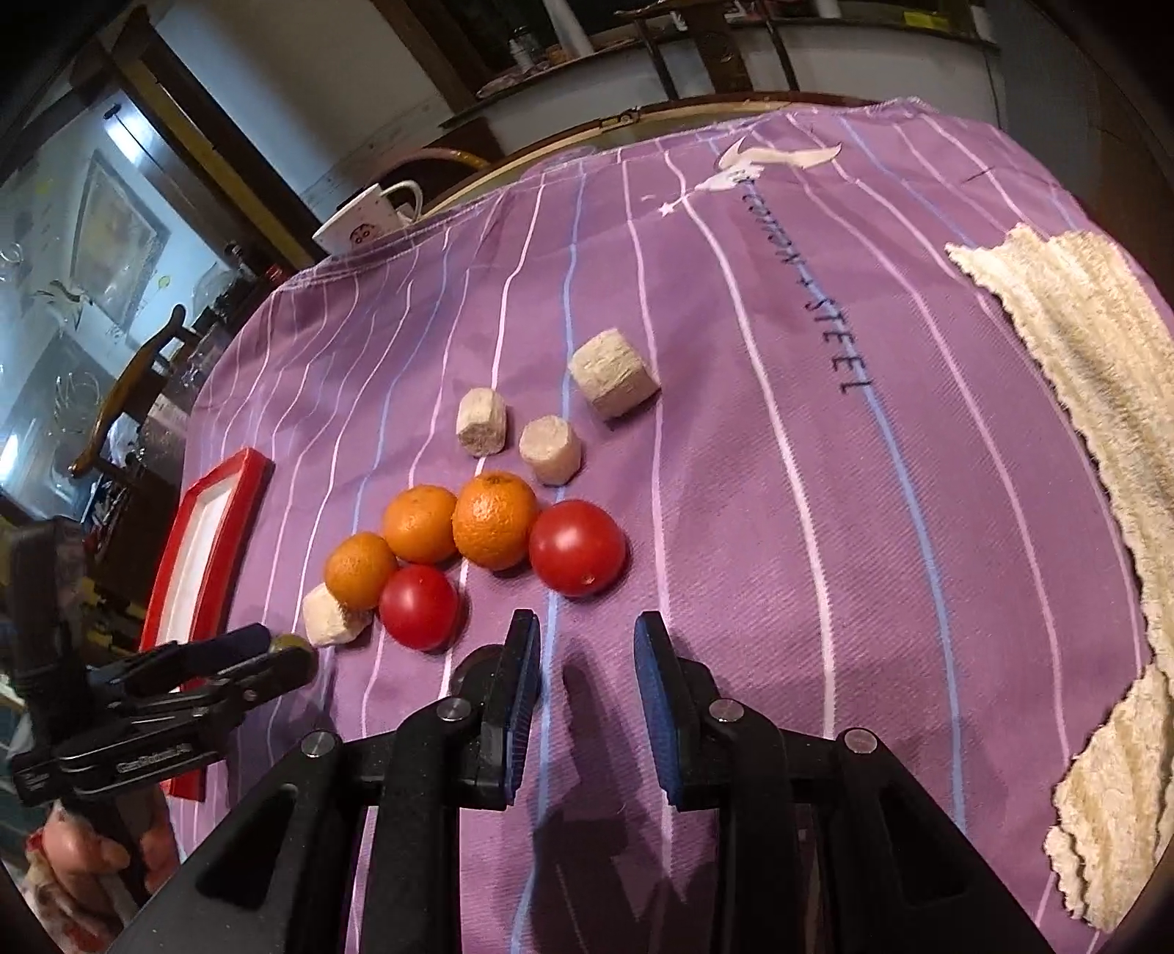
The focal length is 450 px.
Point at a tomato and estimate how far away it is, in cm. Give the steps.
Pixel: (578, 547)
Edge pixels: (540, 512), (613, 585)
Span in the image = sqrt((613 - 540)^2 + (585 - 512)^2) = 103 px
Actual span ≈ 3.4 cm
Distance from the camera = focal length * actual span / span in the image = 450 * 3.4 / 103 = 14.9 cm
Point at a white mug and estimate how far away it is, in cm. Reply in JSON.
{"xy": [364, 221], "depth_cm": 39.3}
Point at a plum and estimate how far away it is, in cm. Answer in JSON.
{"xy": [421, 608], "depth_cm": 15.4}
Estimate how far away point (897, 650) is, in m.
0.10
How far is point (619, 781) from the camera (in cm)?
11.8
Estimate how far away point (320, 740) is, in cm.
6.6
